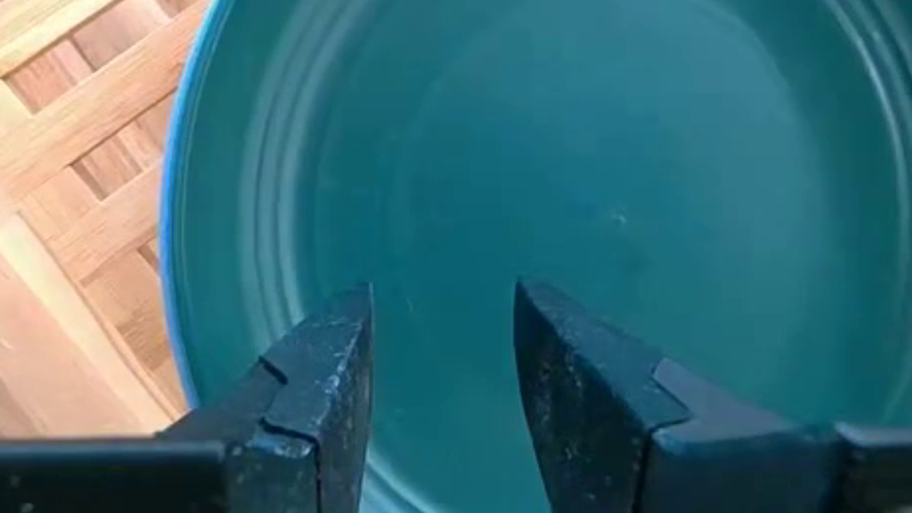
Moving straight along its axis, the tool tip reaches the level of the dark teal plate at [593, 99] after 5.0 centimeters.
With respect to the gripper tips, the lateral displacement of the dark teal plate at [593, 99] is 3.6 centimeters right.
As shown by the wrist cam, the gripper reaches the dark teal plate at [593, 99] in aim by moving up.
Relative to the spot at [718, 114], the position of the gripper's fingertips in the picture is lower.
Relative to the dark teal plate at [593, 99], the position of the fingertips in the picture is lower.
